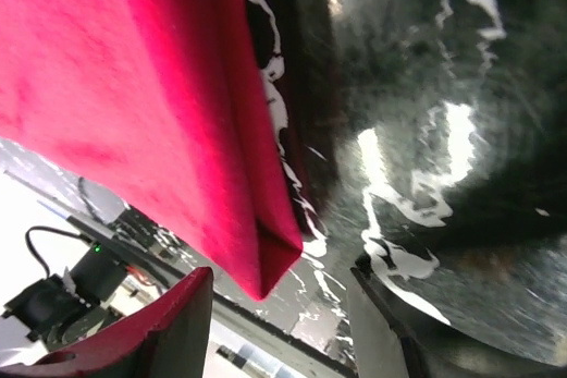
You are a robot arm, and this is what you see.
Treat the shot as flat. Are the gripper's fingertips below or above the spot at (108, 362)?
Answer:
Above
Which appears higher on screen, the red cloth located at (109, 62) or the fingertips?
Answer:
The red cloth located at (109, 62)
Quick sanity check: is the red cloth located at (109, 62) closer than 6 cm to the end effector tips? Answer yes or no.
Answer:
No
